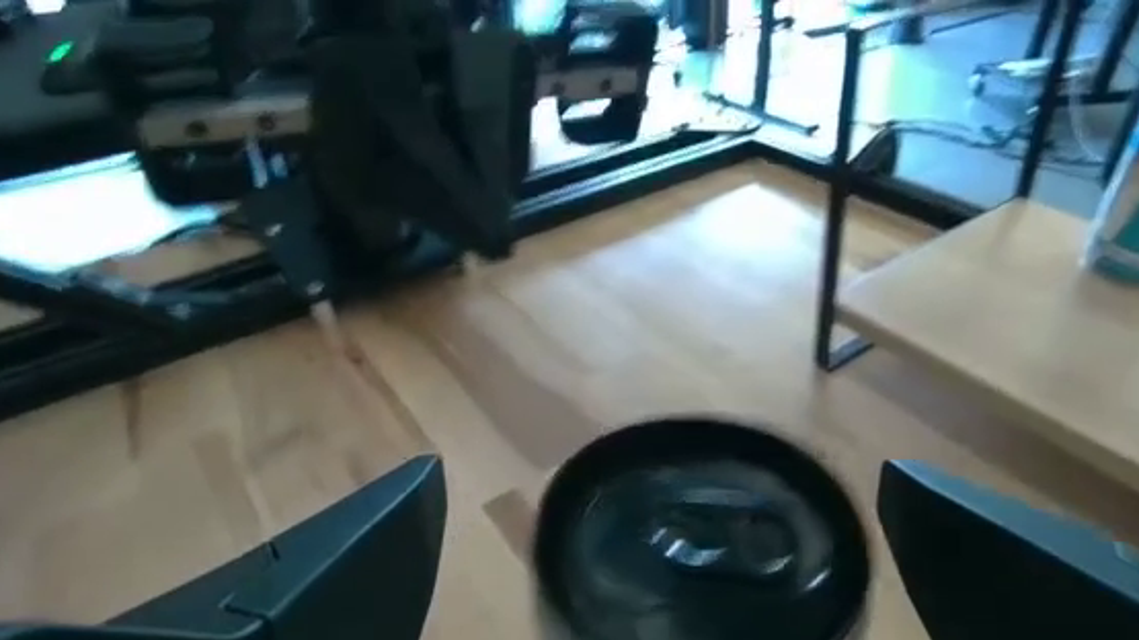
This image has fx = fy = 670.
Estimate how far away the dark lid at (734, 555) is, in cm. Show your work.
Actual size: about 5.1 cm
Opposite edges: (534, 555), (867, 555)
Apparent size = 867 - 534 = 333 px
Depth = focal length * actual size / apparent size = 670 * 5.1 / 333 = 10.3 cm
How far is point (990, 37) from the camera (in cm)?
418.4
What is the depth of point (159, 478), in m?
0.333
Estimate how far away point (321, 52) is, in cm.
19.5
